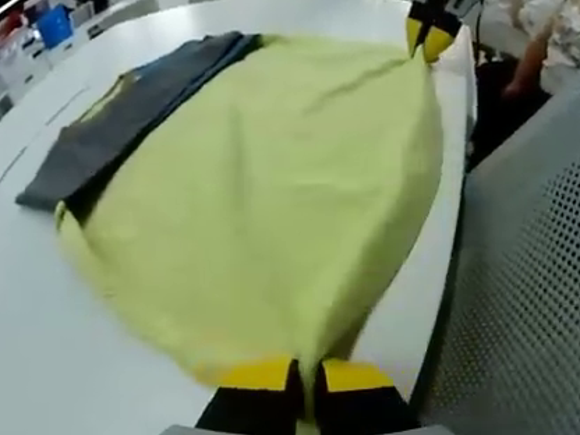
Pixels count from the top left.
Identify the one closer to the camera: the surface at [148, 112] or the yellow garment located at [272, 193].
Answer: The yellow garment located at [272, 193].
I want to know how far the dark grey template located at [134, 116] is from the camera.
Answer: 0.262 meters.
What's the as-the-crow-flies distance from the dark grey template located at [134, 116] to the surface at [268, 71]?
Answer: 0.144 meters.
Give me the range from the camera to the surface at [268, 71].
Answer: 0.276 meters.
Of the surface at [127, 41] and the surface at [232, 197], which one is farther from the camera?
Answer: The surface at [127, 41].
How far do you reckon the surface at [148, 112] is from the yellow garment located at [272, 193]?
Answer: 0.181 meters.
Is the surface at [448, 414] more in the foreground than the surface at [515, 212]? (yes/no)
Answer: Yes.
